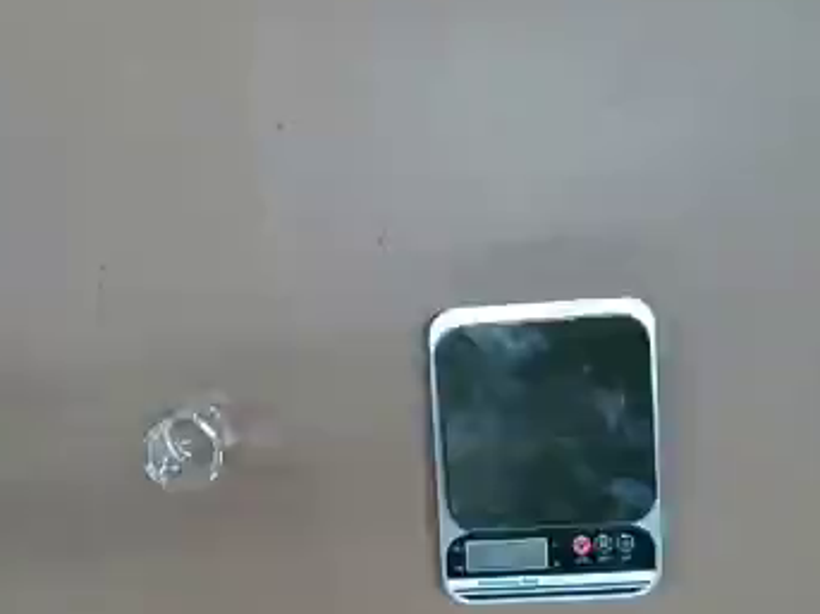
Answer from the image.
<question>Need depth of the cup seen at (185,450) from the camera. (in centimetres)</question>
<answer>64.6 centimetres</answer>
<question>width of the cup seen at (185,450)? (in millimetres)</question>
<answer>65 millimetres</answer>
